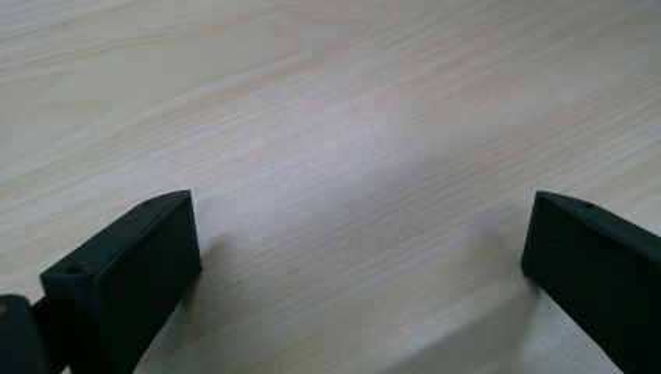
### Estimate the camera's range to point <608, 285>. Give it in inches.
About 2.7 in

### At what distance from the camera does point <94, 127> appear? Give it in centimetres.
About 14.5 cm

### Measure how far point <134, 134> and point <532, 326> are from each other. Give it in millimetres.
About 169 mm

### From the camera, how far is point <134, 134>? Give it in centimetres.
About 14.3 cm

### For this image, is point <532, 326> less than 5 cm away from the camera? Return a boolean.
False

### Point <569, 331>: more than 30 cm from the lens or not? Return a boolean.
False

